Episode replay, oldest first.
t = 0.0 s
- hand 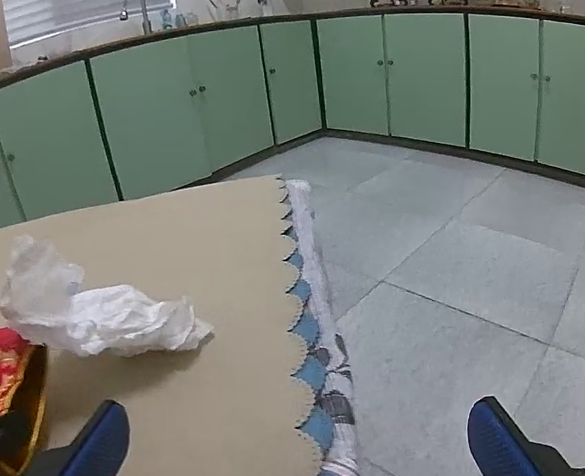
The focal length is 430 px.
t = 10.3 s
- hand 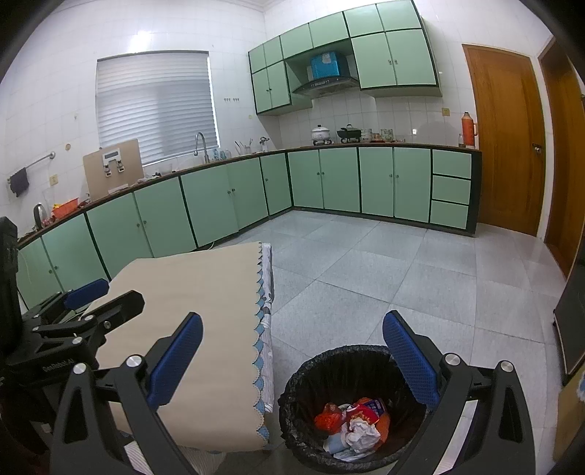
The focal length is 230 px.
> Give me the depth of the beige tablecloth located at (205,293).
approx. 1.6 ft
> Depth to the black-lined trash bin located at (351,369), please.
approx. 1.7 ft
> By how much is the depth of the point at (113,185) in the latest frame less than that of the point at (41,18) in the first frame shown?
0.9 ft
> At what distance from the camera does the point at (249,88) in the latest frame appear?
approx. 8.2 ft
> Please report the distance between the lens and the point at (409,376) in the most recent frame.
approx. 0.3 ft
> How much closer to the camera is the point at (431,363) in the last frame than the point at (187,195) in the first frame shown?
1.3 ft
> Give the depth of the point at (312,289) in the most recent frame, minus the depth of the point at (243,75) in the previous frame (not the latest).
-2.4 ft
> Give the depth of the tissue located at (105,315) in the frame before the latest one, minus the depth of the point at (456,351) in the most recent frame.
-1.6 ft
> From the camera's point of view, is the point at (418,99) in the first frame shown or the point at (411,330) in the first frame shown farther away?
the point at (418,99) in the first frame shown
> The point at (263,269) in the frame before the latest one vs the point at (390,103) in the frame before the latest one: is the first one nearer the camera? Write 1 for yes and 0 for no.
1
